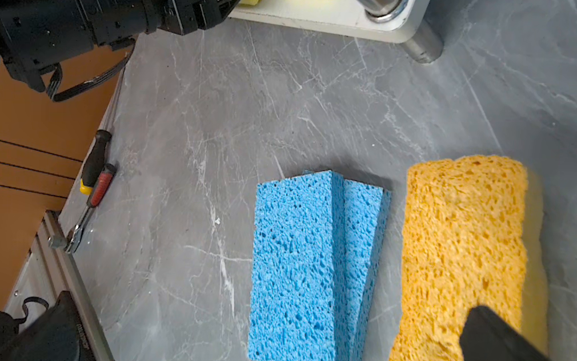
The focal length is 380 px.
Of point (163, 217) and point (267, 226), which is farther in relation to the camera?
point (163, 217)

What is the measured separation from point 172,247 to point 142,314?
0.077m

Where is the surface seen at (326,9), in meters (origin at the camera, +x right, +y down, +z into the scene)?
(0.028, -0.119, 0.270)

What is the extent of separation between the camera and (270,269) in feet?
1.006

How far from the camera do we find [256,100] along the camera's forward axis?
1.315ft

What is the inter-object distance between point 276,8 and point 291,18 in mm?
22

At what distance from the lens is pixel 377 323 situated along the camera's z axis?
27.8cm

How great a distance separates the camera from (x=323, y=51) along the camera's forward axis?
353 mm

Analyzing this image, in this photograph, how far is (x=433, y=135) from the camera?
0.891 feet

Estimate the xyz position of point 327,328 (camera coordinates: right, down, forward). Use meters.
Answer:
(0.024, 0.085, 0.267)

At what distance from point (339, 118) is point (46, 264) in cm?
60.3

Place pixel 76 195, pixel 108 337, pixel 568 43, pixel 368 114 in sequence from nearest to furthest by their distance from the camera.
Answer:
pixel 568 43, pixel 368 114, pixel 108 337, pixel 76 195

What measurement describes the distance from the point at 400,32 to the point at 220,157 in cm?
24.8

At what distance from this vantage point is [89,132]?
725mm

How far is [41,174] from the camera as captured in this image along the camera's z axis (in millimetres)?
704

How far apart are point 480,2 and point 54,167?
0.738m

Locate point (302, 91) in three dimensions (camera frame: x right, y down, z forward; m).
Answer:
(0.013, -0.081, 0.361)

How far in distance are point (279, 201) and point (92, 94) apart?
21.80 inches

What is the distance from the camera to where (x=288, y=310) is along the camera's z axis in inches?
11.40

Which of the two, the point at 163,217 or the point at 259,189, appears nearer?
the point at 259,189

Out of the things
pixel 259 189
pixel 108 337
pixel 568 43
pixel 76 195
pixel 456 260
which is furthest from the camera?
pixel 76 195

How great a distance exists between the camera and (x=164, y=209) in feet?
1.553

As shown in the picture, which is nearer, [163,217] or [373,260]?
[373,260]
